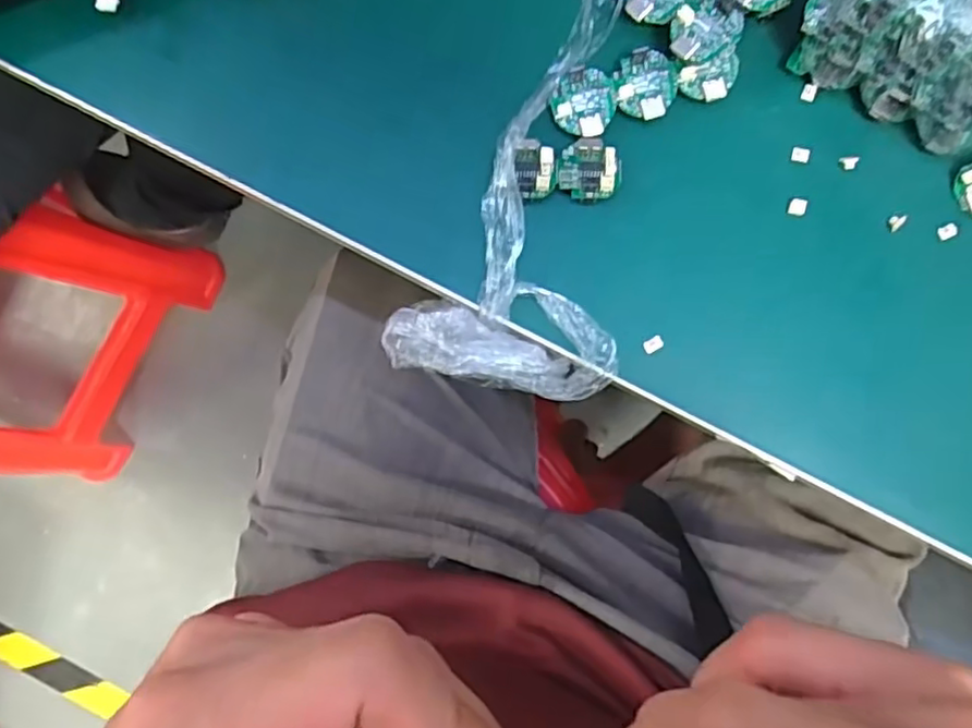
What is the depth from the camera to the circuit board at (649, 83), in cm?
26.4
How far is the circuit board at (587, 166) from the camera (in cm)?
26.5
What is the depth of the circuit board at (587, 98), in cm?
26.5
